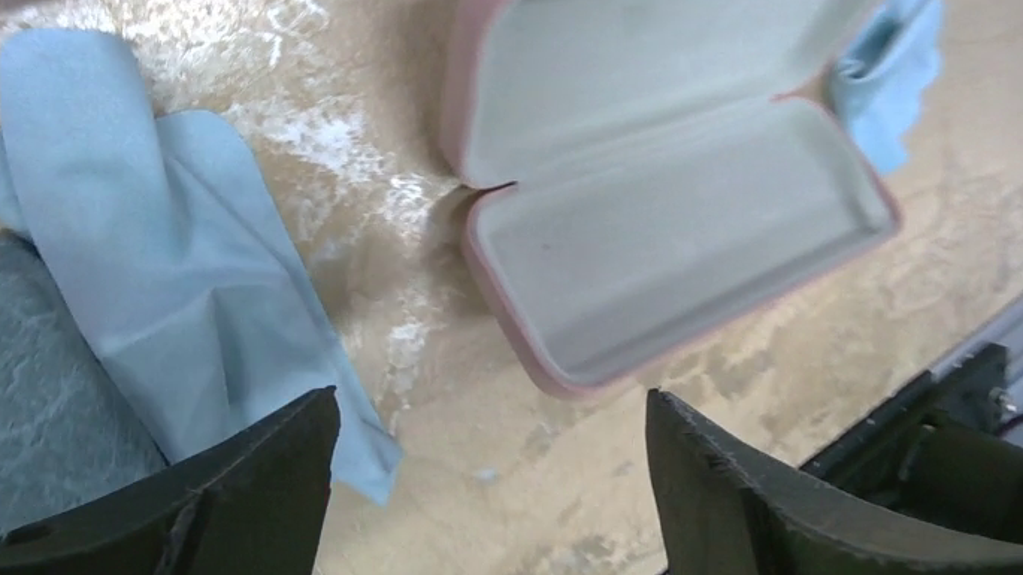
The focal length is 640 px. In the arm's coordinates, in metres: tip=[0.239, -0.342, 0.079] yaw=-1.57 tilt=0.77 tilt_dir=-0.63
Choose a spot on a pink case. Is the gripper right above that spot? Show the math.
Pink case: pixel (689, 193)
Spot straight below the gripper: (394, 327)
Offset right in the image: about 0.106 m
Offset up in the image: about 0.040 m
Image right, in the arm's axes = (cos(yaw), sin(yaw)) = (cos(-1.57), sin(-1.57)) = (0.001, -1.000)
Image up, in the arm's axes = (-sin(yaw), cos(yaw)) = (1.000, 0.001)
Move = offset right * image right + offset up * image up = 0.106 * (0.001, -1.000) + 0.040 * (1.000, 0.001) = (0.040, -0.106) m
Goal = tip + move = (0.239, -0.342) + (0.040, -0.106) = (0.279, -0.448) m
Distance to move = sqrt(0.040^2 + (-0.106)^2) = 0.113 m
Lined up (within 0.02 m)? 0.113 >= 0.02, so no
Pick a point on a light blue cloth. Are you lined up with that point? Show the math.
Light blue cloth: pixel (135, 194)
Spot straight below the gripper: (394, 327)
Offset right in the image: about -0.067 m
Offset up in the image: about 0.045 m
Image right, in the arm's axes = (cos(yaw), sin(yaw)) = (cos(-1.57), sin(-1.57)) = (0.001, -1.000)
Image up, in the arm's axes = (-sin(yaw), cos(yaw)) = (1.000, 0.001)
Move = offset right * image right + offset up * image up = -0.067 * (0.001, -1.000) + 0.045 * (1.000, 0.001) = (0.045, 0.067) m
Goal = tip + move = (0.239, -0.342) + (0.045, 0.067) = (0.284, -0.275) m
Distance to move = sqrt(0.045^2 + 0.067^2) = 0.081 m
Lined up (within 0.02 m)? 0.081 >= 0.02, so no
